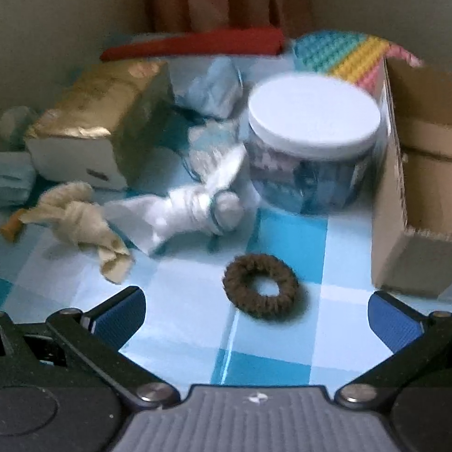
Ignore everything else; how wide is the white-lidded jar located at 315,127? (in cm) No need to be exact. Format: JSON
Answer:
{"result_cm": 9}
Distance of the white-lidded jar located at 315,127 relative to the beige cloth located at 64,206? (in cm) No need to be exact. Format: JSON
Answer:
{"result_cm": 19}
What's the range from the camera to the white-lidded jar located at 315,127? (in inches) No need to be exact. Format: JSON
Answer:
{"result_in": 9}
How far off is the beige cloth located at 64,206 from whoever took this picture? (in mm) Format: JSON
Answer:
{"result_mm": 223}
